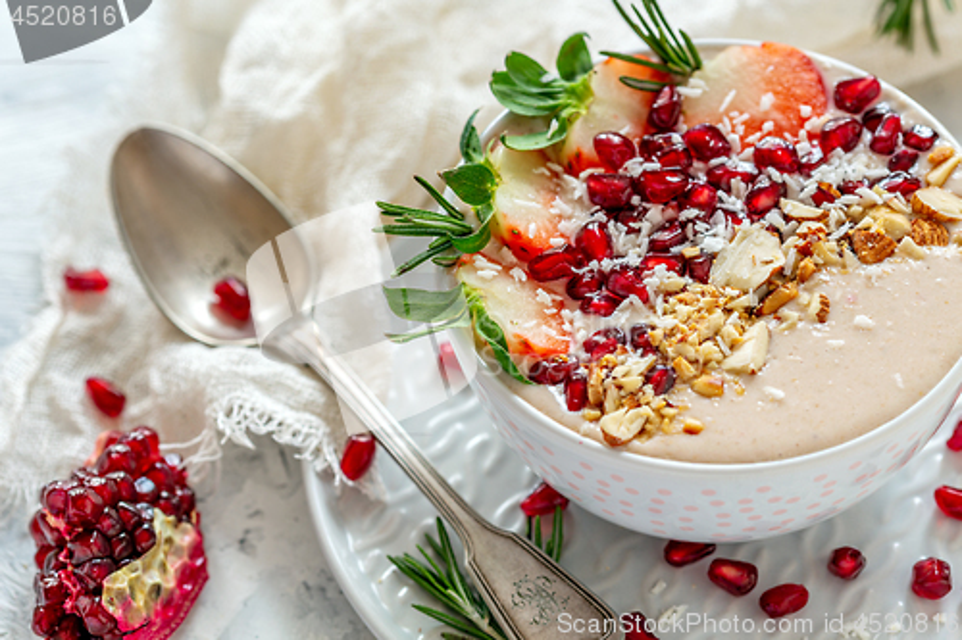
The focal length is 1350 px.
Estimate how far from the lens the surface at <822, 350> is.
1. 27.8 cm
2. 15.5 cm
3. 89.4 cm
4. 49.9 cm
1
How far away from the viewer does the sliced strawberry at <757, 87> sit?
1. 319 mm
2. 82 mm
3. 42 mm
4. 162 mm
1
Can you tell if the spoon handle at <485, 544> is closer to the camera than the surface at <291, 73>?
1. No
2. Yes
2
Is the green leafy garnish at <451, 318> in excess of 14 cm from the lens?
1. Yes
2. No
1
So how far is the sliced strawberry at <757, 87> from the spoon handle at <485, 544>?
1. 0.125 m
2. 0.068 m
1
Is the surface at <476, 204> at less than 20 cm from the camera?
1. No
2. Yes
1
